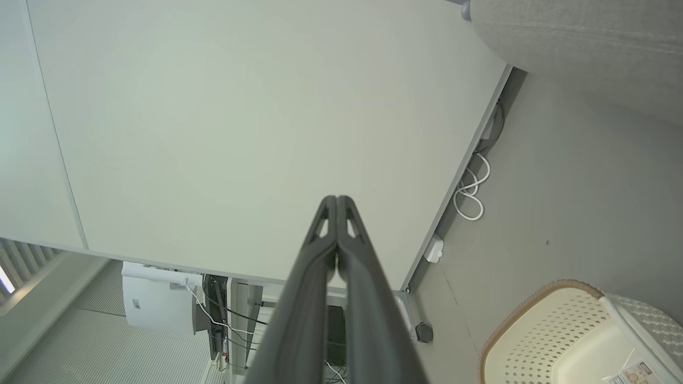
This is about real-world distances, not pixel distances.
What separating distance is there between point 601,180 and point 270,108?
0.716 meters

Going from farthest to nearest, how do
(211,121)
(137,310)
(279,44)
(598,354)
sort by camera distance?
(137,310), (211,121), (279,44), (598,354)

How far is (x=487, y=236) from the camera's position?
28.24 inches

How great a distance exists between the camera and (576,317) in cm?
38.9

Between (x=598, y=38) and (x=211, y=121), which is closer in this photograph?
(x=598, y=38)

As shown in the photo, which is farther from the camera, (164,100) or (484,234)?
(484,234)

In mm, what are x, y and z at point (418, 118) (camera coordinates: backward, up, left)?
(-697, 195, -214)

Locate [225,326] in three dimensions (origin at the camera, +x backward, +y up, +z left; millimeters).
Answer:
(-1168, -618, 517)

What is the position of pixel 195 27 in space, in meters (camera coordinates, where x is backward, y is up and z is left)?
(-0.574, 0.371, 0.326)

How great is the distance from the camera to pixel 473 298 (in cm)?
72.6

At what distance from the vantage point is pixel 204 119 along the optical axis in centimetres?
67.7

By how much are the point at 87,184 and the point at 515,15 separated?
1083 millimetres

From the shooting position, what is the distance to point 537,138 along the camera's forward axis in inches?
23.85

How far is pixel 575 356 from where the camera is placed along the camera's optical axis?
42.2cm

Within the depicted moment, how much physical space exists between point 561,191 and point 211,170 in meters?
0.865

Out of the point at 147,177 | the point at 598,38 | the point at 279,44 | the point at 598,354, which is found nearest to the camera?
the point at 598,38

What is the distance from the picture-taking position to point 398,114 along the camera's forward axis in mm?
689

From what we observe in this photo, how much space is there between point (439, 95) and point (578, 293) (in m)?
0.513

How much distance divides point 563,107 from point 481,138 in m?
0.235

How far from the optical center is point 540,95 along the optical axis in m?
0.615

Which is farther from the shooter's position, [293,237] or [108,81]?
[293,237]

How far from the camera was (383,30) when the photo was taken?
59.2 centimetres

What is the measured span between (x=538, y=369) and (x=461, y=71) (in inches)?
25.98
